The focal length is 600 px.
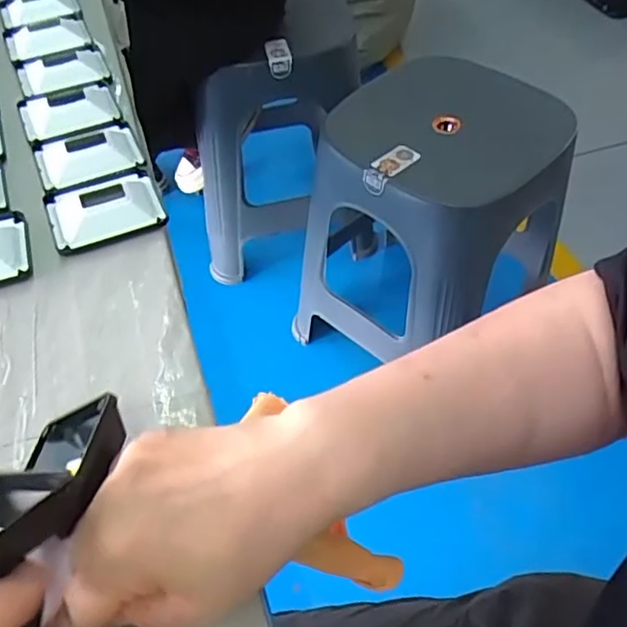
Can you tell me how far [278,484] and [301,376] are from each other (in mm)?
1053

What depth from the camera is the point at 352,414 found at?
25.0 cm

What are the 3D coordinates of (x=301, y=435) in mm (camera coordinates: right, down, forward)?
(-5, 49, 242)

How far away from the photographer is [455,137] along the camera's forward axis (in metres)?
0.919

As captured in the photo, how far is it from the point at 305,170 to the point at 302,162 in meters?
0.024

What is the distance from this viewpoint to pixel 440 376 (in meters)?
0.272

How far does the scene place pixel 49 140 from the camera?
1.593 ft

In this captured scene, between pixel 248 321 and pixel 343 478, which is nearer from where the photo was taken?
pixel 343 478

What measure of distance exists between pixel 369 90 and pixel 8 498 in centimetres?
88.2

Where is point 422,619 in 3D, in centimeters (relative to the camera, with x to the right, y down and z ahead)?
(7.9, 22.3, 43.2)

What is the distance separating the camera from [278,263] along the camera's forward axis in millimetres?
1393

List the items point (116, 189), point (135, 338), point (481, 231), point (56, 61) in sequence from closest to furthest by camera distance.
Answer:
point (135, 338)
point (116, 189)
point (56, 61)
point (481, 231)

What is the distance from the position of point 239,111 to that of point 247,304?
1.439 ft

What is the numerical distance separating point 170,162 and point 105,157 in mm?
1186

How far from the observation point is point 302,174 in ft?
5.014

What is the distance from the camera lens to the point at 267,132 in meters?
1.546

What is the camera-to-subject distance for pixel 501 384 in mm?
271

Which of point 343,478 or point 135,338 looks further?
point 135,338

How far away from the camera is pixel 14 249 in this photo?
0.406 meters

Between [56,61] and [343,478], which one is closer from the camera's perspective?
[343,478]

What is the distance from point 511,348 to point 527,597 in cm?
22.5

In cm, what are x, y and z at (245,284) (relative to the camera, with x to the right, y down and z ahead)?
(-15.8, -6.7, 140.3)

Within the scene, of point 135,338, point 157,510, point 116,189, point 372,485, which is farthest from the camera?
point 116,189
